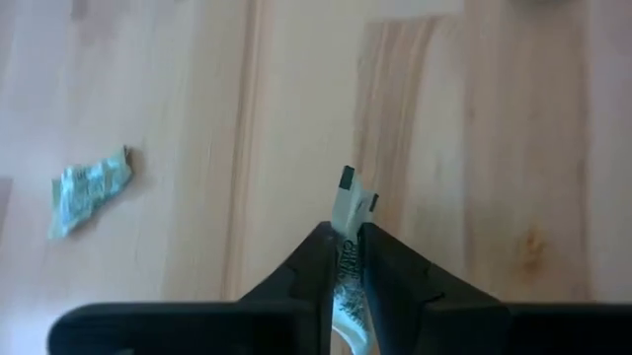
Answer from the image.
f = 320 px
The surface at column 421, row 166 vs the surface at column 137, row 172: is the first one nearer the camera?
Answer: Yes
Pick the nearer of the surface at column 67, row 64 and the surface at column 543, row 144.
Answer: surface at column 543, row 144
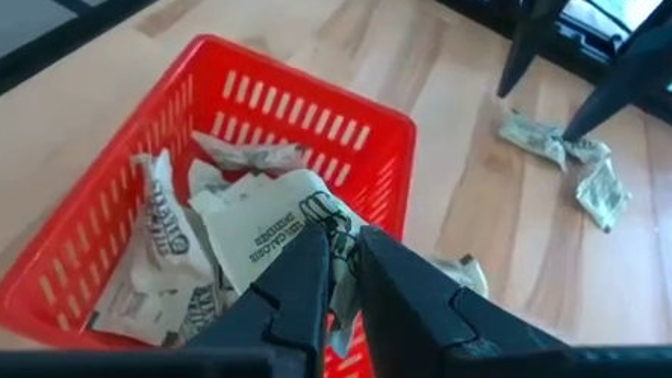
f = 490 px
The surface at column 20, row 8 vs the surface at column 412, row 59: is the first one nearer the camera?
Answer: No
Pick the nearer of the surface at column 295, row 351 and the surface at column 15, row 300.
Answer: surface at column 295, row 351
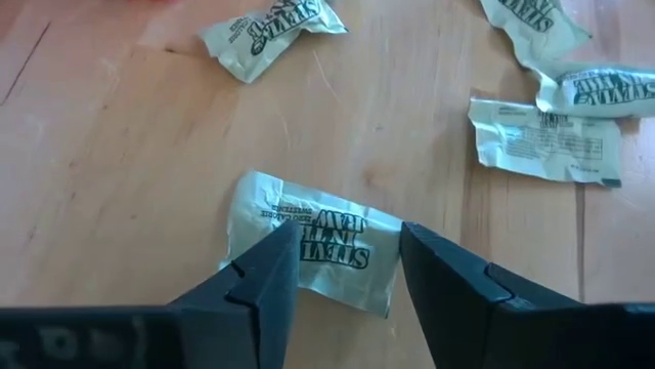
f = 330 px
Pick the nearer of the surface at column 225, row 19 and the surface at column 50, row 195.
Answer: surface at column 50, row 195
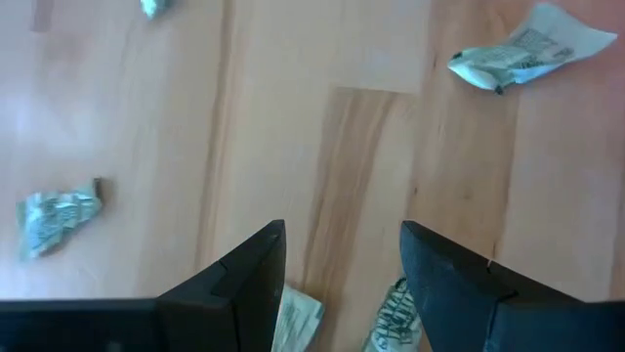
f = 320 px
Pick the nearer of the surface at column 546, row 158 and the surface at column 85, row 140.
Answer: surface at column 546, row 158
